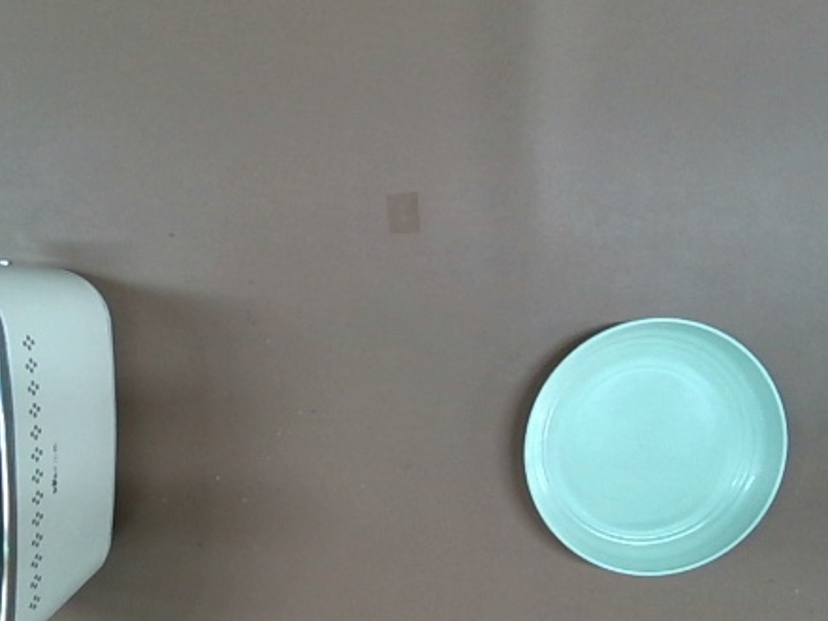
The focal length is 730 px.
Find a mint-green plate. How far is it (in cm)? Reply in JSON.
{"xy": [655, 439], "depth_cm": 56.4}
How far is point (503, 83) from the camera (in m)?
0.541
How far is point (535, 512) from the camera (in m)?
0.580
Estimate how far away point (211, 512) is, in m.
0.584
